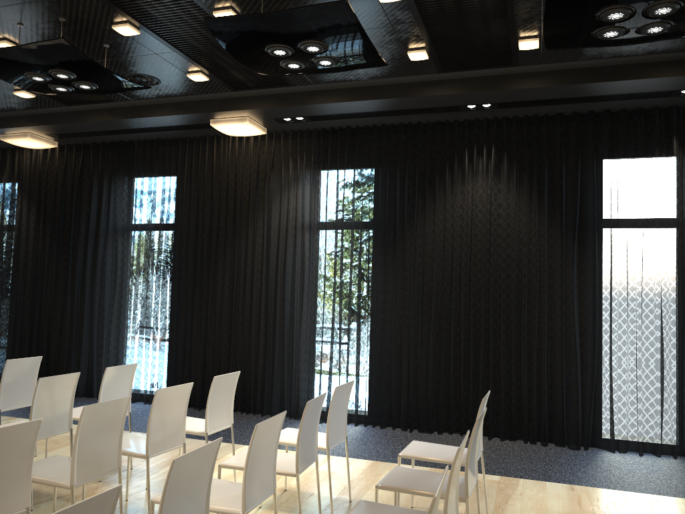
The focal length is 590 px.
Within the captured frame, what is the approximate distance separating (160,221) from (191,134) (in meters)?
1.21

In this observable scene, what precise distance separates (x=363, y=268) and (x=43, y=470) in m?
4.18

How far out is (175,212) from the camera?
765 centimetres

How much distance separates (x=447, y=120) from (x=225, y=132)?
8.73ft

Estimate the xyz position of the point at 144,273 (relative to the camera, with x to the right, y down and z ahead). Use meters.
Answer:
(-2.57, 0.21, 7.70)

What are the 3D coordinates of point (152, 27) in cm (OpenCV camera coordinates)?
(-160, -193, 500)

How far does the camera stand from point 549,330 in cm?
623

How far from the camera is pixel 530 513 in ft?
13.7

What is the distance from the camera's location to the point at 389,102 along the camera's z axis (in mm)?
6219

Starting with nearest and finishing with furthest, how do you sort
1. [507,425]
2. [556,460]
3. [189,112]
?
[556,460], [507,425], [189,112]

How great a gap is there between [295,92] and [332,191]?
4.06 ft

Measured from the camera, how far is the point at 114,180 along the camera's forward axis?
26.3 ft

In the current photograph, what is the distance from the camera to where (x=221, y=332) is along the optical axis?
7.29 m

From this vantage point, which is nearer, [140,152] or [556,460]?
[556,460]

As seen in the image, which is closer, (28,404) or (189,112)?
(28,404)

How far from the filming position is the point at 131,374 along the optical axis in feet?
16.2

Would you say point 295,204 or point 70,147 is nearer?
point 295,204

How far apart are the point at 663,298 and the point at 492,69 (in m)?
2.83

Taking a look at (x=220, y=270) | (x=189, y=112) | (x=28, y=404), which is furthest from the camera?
(x=220, y=270)

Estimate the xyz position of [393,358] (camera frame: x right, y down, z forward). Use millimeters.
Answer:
(560, 1123, 6576)

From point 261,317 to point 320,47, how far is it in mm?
3776

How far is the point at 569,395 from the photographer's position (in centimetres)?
600

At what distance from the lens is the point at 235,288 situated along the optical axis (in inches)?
286
